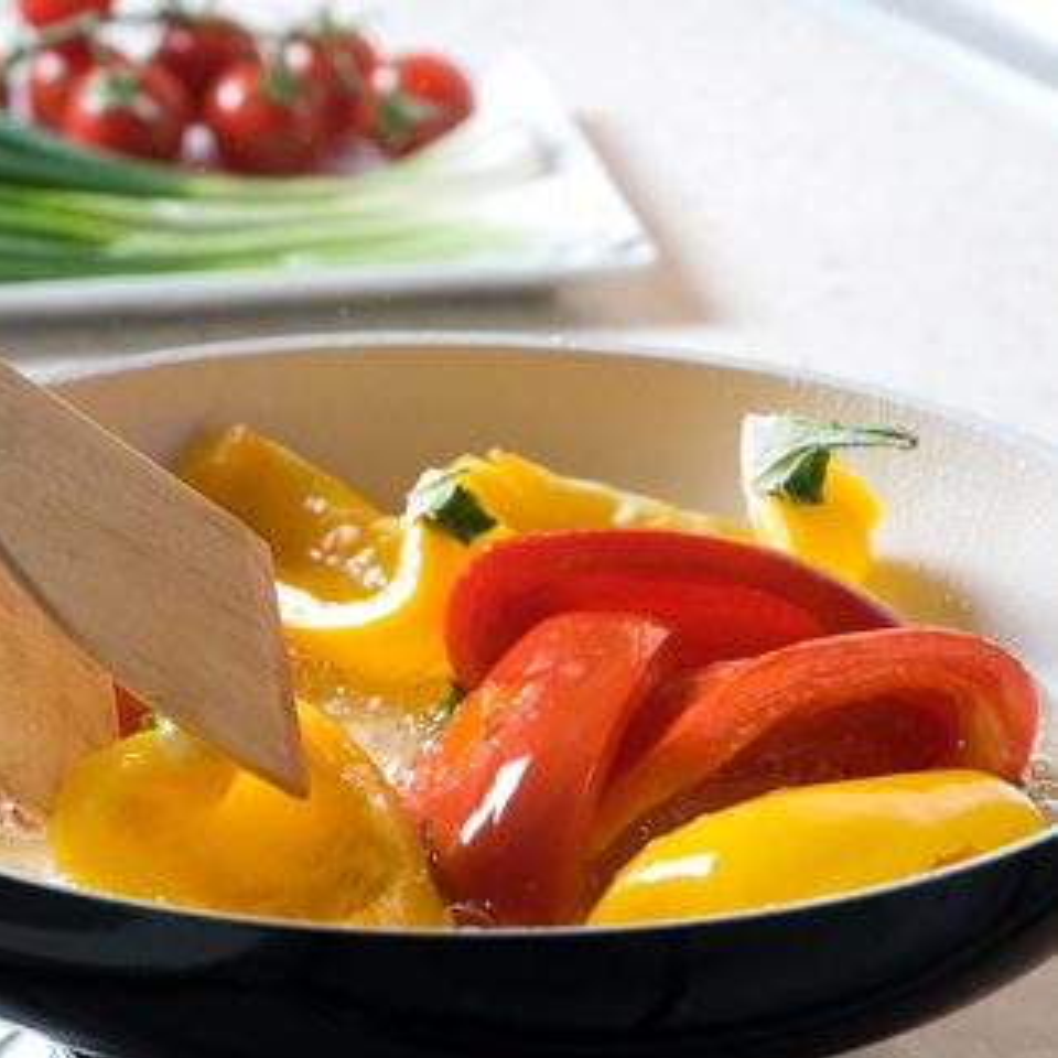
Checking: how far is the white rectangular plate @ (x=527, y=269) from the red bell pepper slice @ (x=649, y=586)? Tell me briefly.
About 0.385 meters.
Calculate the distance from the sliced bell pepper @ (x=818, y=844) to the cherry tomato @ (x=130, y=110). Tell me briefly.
Close to 0.598 meters.
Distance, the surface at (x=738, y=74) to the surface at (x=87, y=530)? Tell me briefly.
Approximately 0.690 meters.
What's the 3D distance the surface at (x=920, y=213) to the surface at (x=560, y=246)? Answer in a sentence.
My estimate is 0.128 meters.
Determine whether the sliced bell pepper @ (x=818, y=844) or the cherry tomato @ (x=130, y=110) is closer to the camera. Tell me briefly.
the sliced bell pepper
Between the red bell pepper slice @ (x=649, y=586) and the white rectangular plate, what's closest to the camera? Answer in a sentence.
The nearer one is the red bell pepper slice.
